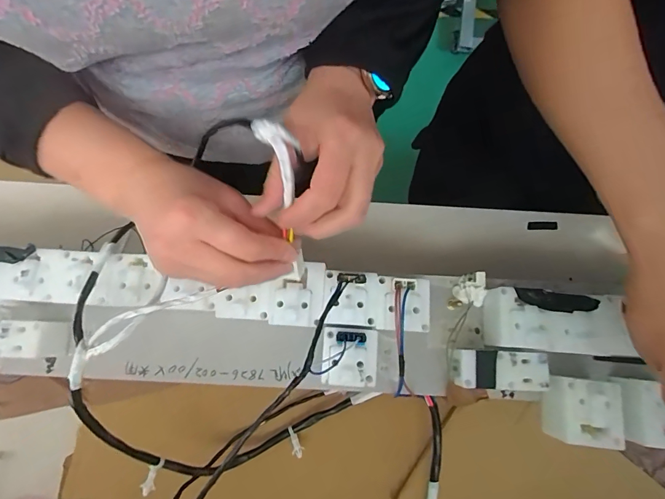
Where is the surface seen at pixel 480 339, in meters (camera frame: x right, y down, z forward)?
(0.138, 0.084, 0.357)

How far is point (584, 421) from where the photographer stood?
0.996 ft

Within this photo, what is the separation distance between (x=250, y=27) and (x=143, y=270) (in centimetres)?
21.4

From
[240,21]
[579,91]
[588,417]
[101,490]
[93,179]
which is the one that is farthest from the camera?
[101,490]

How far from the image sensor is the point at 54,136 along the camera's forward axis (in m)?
0.27

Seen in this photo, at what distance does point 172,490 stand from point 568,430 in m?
0.39

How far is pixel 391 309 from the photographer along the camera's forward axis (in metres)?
0.32

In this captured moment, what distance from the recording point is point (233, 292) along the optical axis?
1.075ft

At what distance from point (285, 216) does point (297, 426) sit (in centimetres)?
24.2

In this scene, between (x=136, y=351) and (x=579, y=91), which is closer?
(x=579, y=91)

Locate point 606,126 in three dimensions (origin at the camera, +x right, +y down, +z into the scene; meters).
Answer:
(0.164, -0.073, 0.229)

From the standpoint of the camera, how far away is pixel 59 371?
1.149 ft

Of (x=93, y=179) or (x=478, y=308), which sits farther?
(x=478, y=308)

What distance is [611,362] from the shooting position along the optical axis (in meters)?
0.35

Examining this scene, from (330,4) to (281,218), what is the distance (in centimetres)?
12.9

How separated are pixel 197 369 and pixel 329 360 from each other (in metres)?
0.13

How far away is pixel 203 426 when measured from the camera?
39.7 cm

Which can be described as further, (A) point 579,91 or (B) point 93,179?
(B) point 93,179

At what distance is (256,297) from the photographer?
32.6 cm

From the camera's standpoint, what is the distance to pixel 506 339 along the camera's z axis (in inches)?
12.69

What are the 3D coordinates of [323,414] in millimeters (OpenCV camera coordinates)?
(-9, 168, 390)

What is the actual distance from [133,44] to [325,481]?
1.397 feet

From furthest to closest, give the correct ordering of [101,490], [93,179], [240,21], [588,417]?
1. [101,490]
2. [588,417]
3. [93,179]
4. [240,21]
